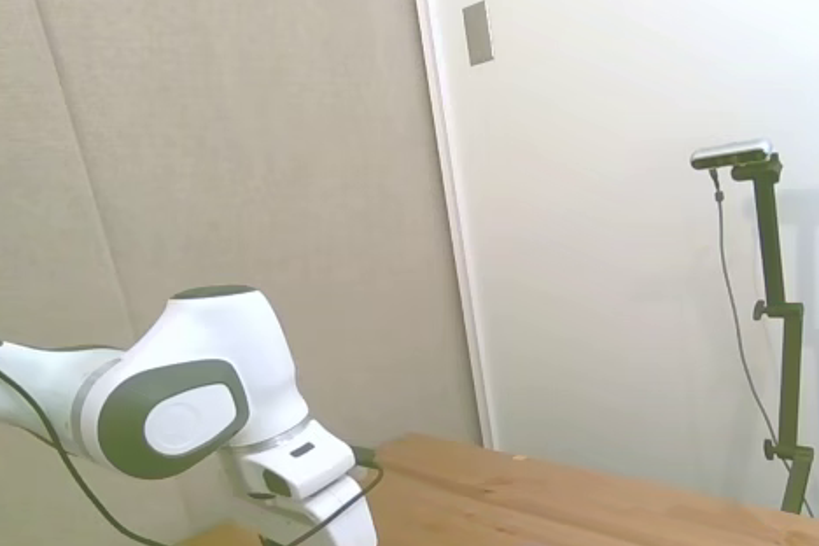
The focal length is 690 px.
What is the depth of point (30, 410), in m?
0.548
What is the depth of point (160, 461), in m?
0.509
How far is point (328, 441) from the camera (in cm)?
61.2
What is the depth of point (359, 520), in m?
0.599
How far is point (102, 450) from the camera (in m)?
0.506
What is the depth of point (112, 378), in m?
0.510
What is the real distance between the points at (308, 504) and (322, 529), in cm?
3.2
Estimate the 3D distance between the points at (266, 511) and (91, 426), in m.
0.194
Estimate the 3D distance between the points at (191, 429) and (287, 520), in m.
0.152
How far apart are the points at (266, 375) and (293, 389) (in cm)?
3.5
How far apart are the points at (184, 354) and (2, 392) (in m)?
0.141
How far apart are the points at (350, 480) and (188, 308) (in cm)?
19.6
